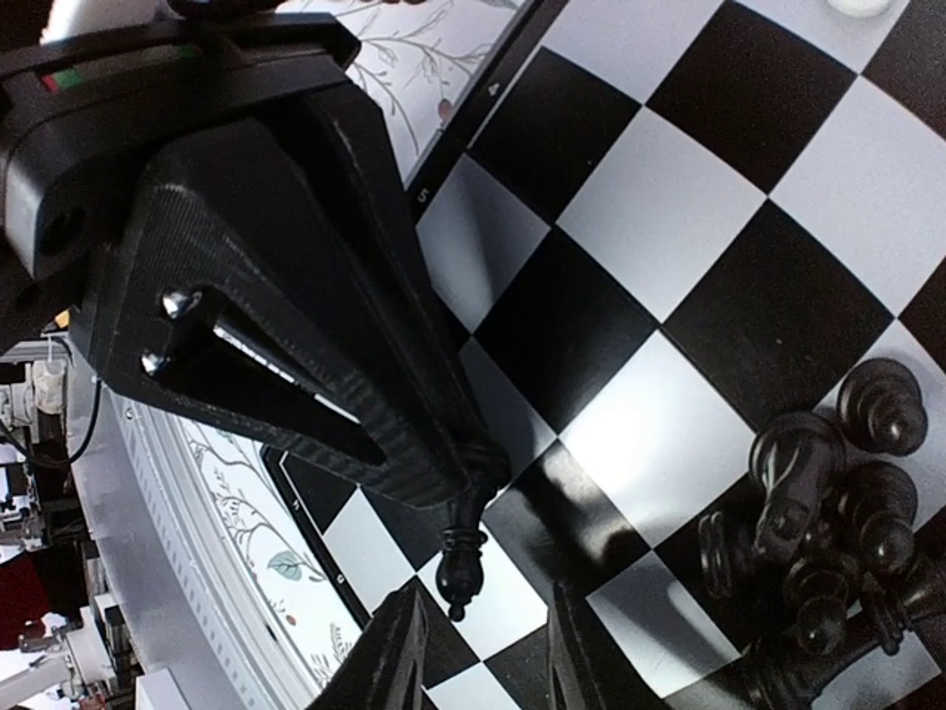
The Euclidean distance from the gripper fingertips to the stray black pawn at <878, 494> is 3 inches.
